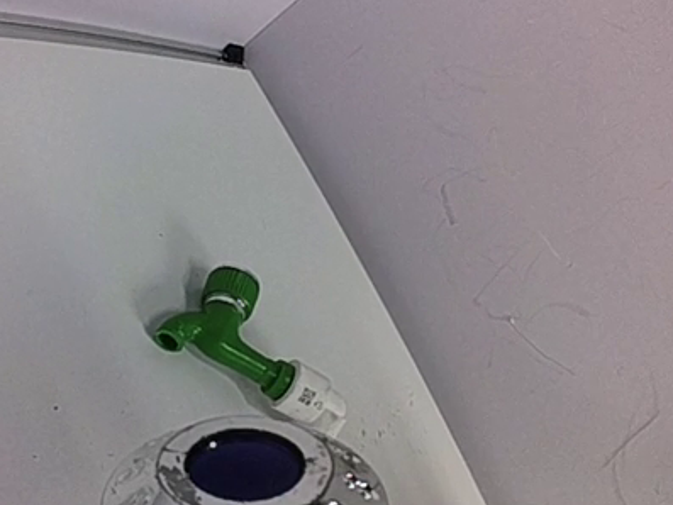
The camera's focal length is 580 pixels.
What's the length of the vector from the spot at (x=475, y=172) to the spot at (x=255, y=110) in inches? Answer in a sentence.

They're about 9.8 inches apart.

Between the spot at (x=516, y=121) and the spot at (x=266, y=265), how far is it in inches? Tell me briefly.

Around 11.9 inches.

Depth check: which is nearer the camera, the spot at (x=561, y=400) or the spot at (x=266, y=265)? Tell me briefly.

Going with the spot at (x=266, y=265).

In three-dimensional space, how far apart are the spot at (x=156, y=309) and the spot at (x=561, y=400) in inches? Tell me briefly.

Around 17.9 inches.

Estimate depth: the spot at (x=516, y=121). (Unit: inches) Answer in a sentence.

I'd estimate 22.8 inches.

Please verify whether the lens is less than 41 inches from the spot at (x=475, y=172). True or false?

True.

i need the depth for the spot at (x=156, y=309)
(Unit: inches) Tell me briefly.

14.5 inches, roughly.

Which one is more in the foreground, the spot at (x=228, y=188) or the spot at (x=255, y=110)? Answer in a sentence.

The nearer one is the spot at (x=228, y=188).

